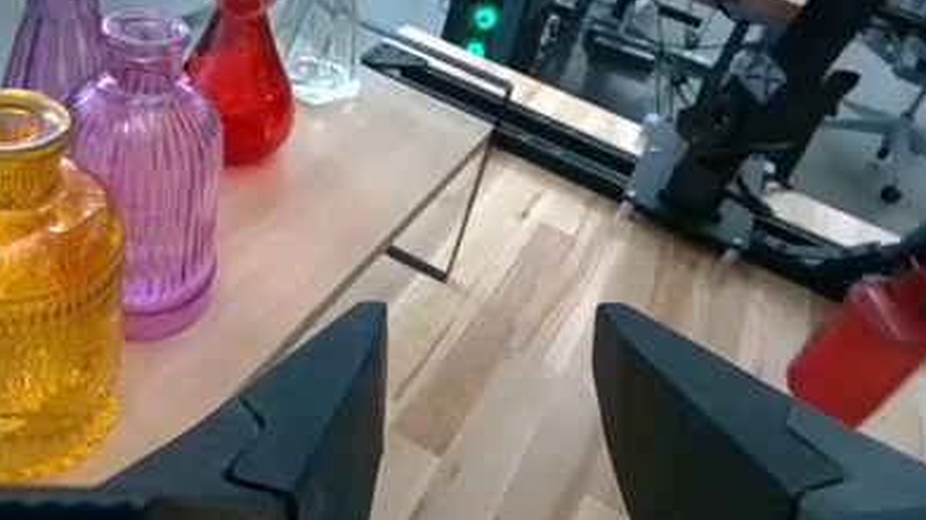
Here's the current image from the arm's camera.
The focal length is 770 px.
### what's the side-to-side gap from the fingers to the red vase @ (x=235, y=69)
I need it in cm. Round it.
12 to the left

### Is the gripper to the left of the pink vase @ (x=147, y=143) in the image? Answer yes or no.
No

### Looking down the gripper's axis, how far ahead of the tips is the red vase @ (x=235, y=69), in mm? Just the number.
310

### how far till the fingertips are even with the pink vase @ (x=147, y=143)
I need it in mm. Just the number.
170

